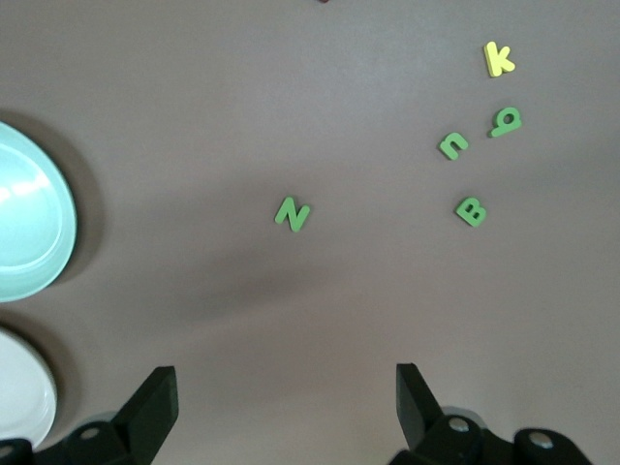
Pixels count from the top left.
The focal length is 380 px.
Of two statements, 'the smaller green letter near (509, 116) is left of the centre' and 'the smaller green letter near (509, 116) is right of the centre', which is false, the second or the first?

The first.

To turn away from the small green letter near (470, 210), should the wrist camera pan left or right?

Left.

